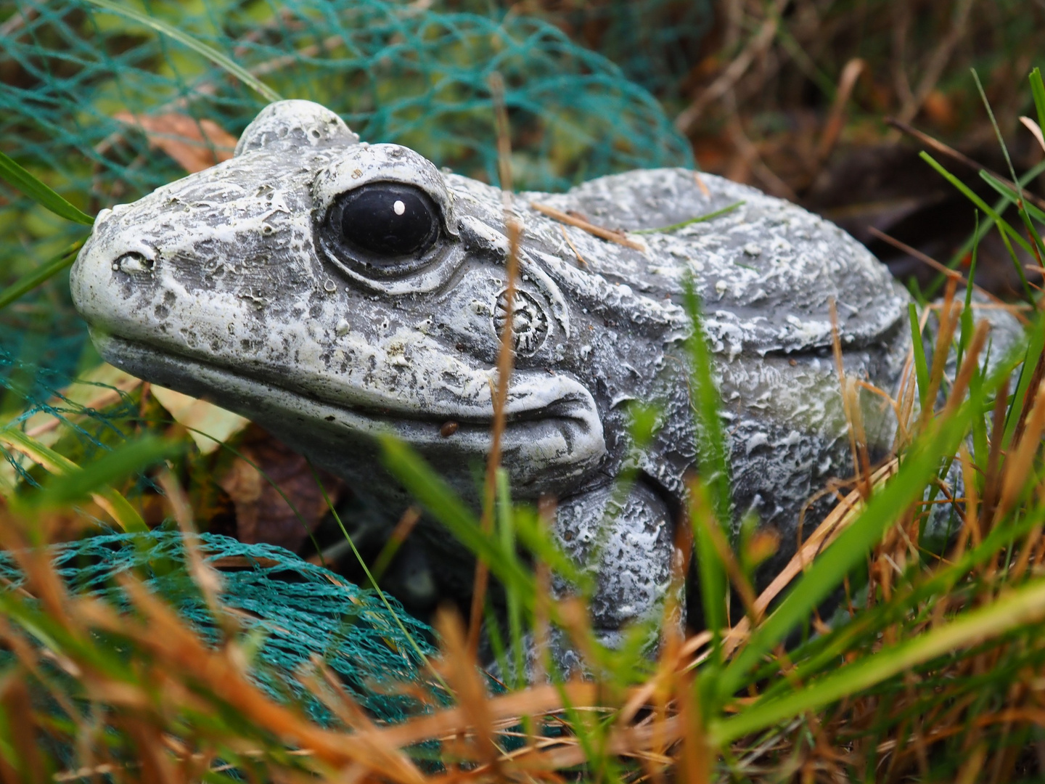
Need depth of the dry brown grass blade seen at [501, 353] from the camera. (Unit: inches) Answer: 10.8
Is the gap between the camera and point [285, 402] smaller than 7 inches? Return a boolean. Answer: False
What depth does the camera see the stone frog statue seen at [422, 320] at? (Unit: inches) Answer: 12.4
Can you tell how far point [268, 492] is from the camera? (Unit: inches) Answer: 15.5
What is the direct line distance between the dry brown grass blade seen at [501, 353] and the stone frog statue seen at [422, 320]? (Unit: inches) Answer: 1.8
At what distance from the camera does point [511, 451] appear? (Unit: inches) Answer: 12.8
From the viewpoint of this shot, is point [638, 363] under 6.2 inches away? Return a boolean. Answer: False
